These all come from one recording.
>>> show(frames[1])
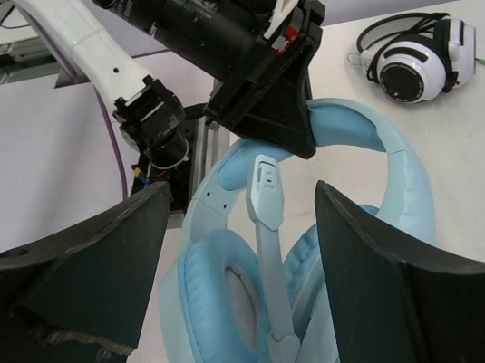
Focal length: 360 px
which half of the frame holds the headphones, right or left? right
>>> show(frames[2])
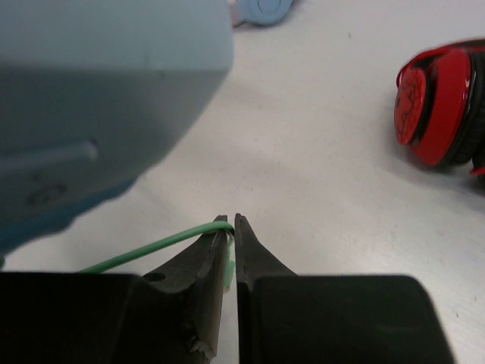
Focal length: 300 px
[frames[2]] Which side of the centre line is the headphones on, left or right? right
